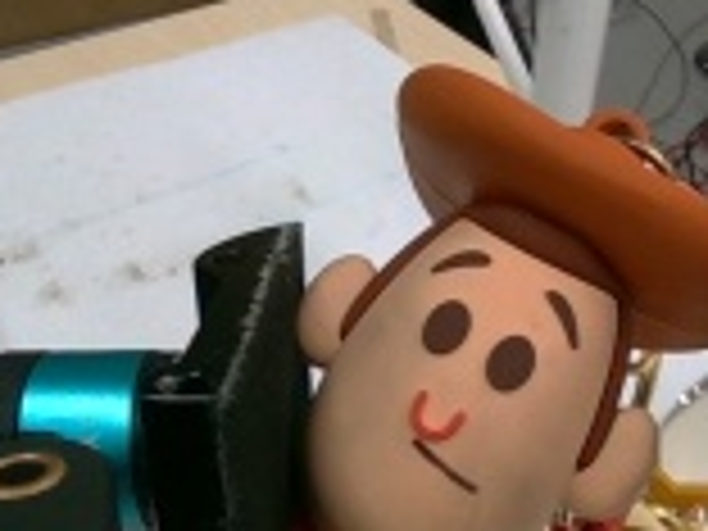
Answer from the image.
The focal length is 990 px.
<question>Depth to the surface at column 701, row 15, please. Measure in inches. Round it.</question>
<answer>87</answer>
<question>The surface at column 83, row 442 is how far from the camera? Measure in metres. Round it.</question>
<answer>0.08</answer>
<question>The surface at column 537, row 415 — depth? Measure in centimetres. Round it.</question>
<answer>9</answer>
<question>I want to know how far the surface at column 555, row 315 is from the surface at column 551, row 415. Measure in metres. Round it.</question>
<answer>0.01</answer>
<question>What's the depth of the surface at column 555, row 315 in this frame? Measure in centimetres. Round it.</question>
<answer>10</answer>
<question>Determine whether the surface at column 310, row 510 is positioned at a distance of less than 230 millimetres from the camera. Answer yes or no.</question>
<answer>Yes.</answer>
